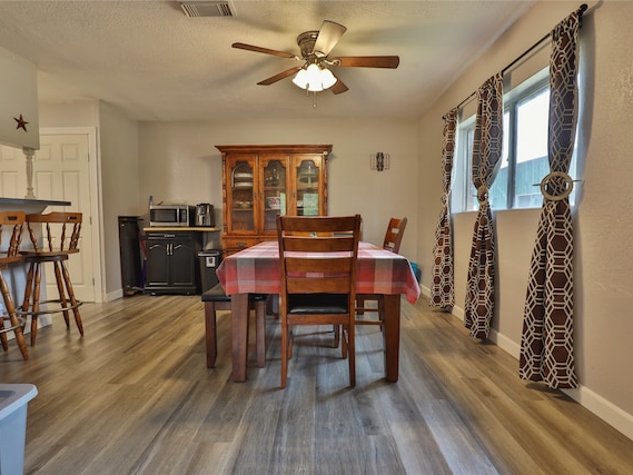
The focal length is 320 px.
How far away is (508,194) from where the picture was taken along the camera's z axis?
2.40 metres

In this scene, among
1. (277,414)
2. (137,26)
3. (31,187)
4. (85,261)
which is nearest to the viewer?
(277,414)

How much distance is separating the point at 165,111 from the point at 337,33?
2.91 metres

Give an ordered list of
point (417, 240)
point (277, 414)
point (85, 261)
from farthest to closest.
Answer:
point (417, 240)
point (85, 261)
point (277, 414)

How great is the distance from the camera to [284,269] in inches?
67.0

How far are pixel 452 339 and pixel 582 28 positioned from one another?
2060 millimetres

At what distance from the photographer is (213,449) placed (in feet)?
4.25

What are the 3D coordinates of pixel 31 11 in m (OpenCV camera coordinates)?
(-1.86, -1.47, 2.11)

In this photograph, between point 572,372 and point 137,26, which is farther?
point 137,26

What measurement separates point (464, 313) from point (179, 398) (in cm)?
229

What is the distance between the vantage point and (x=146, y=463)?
123cm

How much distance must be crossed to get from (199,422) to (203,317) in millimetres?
1738

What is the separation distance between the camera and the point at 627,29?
1396mm

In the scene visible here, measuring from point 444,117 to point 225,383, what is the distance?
10.4 ft

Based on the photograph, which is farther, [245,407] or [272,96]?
[272,96]

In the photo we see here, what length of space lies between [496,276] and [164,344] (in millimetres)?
2528

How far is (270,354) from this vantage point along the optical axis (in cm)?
226

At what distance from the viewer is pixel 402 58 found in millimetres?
2754

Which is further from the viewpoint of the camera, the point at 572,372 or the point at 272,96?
the point at 272,96

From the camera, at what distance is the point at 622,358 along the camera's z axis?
4.63ft

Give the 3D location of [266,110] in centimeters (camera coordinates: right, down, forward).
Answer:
(-63, -160, 408)

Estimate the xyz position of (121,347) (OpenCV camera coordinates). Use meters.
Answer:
(-1.42, 0.80, 2.36)

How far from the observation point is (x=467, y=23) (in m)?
2.26
